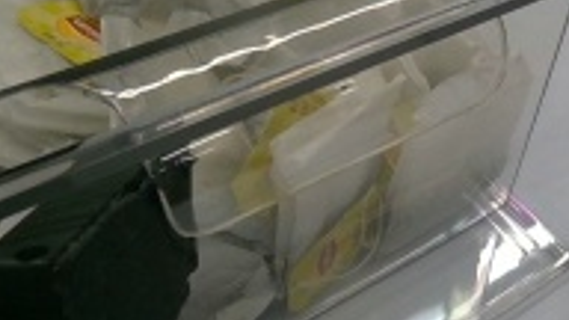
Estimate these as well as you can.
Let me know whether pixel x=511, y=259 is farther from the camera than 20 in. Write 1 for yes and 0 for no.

0

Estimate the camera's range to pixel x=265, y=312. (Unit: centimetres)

Roughly 16.0 cm.

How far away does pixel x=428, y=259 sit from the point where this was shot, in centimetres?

Roughly 18.8 cm.

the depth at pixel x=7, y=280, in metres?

Estimated at 0.067 m.

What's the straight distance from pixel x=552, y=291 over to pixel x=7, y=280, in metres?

~0.154 m

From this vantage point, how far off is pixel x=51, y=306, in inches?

Around 2.6 in.

